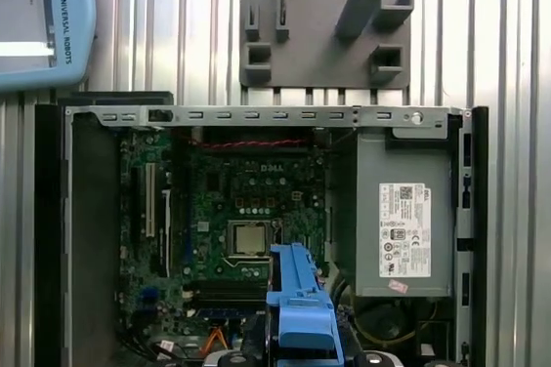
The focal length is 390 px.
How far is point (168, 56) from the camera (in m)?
0.471
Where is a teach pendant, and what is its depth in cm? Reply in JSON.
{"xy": [20, 9], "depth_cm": 44.3}
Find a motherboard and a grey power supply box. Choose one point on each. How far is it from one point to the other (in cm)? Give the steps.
Motherboard: at (241, 224), depth ≈ 45.5 cm
Grey power supply box: at (403, 214), depth ≈ 31.7 cm
Difference in the image plane ≈ 14.7 cm
Depth difference = 45.5 − 31.7 = 13.8 cm
Distance = √(difference in the image plane² + depth difference²) = √(14.7² + 13.8²) = 20.2 cm
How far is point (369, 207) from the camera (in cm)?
31.7
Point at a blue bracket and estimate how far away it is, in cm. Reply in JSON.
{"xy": [300, 303], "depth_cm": 14.5}
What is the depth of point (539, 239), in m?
0.472
